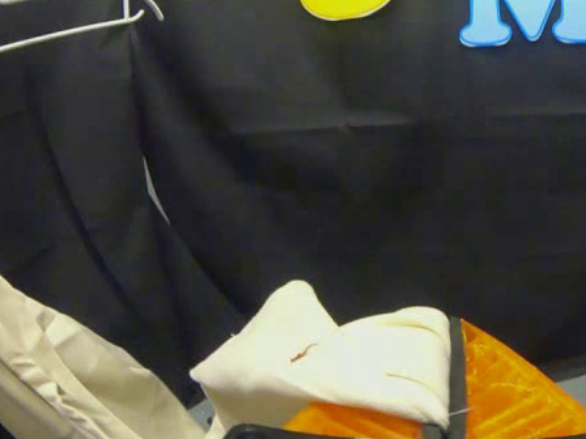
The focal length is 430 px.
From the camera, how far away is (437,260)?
1.047 meters

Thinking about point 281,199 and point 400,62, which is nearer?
point 400,62

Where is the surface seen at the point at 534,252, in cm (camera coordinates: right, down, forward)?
(59.8, 11.6, 93.6)

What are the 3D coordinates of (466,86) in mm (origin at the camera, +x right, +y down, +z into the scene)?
(368, -327, 808)

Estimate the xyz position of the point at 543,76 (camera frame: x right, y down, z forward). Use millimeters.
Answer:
(520, -342, 721)

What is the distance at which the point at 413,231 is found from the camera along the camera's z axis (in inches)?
40.44

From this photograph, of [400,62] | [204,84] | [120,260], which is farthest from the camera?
[120,260]

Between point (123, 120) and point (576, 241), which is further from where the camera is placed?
point (123, 120)

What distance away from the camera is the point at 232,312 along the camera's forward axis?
141.2 cm

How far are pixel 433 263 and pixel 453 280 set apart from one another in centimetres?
8.2

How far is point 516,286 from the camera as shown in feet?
3.316

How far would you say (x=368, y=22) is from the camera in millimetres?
836

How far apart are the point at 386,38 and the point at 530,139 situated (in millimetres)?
421

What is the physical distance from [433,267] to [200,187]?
68.1 centimetres

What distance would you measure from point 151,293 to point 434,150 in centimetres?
112.8

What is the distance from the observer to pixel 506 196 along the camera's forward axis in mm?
890

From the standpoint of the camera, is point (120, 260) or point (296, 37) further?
point (120, 260)

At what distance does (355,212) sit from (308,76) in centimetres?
39.7

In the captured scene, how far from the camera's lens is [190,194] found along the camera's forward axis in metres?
1.201

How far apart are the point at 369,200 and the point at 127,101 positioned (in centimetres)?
77.2

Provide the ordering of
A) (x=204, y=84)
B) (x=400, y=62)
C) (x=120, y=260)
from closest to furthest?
1. (x=400, y=62)
2. (x=204, y=84)
3. (x=120, y=260)

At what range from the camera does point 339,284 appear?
117.8 cm

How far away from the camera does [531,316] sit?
1.047 m
